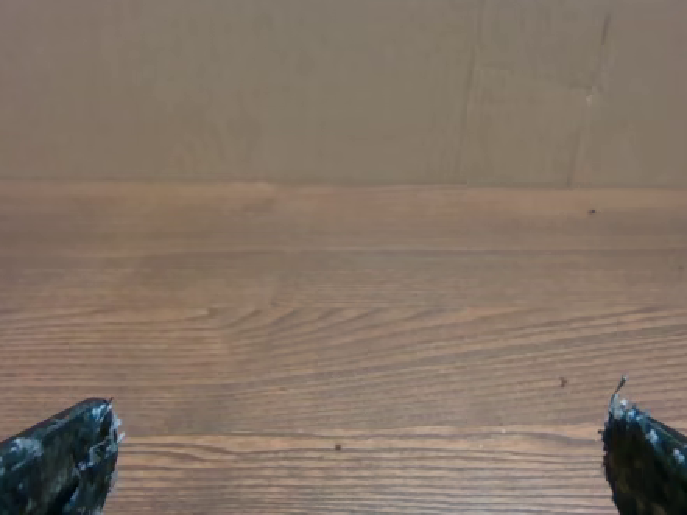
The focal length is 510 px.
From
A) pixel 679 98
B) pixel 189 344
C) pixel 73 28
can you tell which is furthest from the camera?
pixel 679 98

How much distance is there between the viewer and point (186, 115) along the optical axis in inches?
22.68

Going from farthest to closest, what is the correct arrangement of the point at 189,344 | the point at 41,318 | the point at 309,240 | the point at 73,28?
the point at 73,28
the point at 309,240
the point at 41,318
the point at 189,344

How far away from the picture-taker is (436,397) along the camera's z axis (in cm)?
32.4

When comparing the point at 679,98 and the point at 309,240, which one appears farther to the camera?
the point at 679,98

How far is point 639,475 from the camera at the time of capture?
0.083 meters

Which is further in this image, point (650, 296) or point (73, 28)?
point (73, 28)

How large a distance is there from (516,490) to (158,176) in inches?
20.27

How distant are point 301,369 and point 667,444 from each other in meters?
0.284

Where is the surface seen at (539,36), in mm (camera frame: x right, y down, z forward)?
(216, -244, 541)

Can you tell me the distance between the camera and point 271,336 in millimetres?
373

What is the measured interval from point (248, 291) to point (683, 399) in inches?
12.78

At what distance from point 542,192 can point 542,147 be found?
2.17 inches

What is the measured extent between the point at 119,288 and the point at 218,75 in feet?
0.867

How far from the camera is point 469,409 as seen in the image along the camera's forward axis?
1.033 feet

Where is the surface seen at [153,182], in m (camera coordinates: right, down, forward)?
(-0.225, -0.089, 0.612)

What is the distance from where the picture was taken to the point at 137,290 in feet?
1.387

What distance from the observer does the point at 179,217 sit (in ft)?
1.761

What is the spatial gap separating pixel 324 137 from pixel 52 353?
1.185ft

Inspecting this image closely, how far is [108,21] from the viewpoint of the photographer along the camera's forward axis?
52.7cm

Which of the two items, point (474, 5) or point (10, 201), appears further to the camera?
point (10, 201)

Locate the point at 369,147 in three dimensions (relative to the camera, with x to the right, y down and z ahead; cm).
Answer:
(3.2, -13.1, 60.0)

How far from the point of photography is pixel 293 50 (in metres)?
0.544
